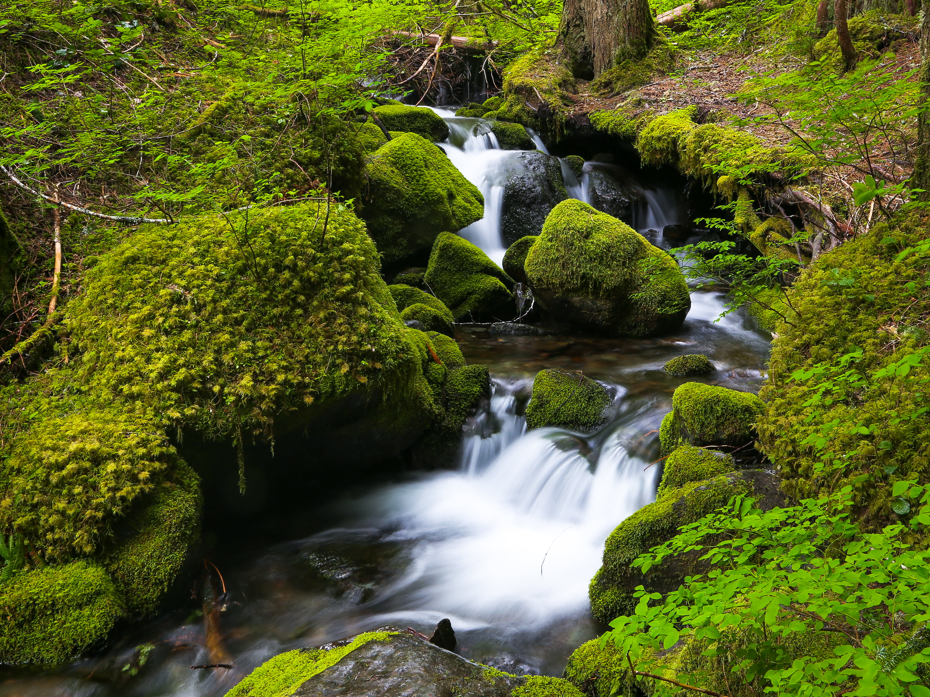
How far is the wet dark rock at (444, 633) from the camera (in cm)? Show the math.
Edges: (449, 619), (436, 645)
Physical span ≈ 17.2 cm
Span in pixels = √((449 - 436)² + (645 - 619)²) = 29 px
Focal length ≈ 580 px
Distance from the camera = focal length × physical span / span in pixels = 580 × 17.2 / 29 = 344.0 cm
